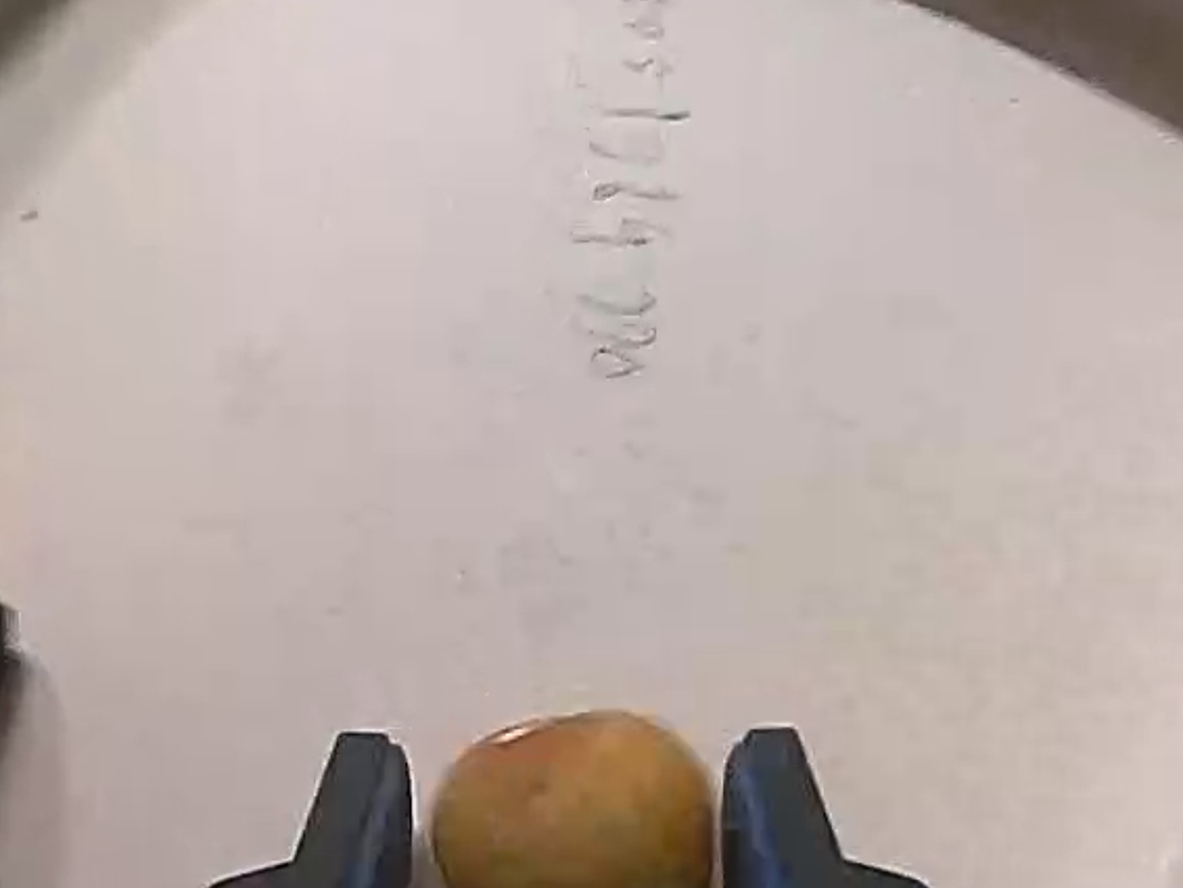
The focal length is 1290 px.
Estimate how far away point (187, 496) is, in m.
0.15
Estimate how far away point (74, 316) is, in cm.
16.4
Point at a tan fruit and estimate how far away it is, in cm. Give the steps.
Pixel: (584, 820)
Edges: (433, 825), (711, 825)
Size in the image = 711 - 433 = 278 px
Actual size ≈ 2.5 cm
Distance from the camera = focal length * actual size / size in the image = 1290 * 2.5 / 278 = 11.6 cm
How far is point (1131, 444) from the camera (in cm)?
13.9
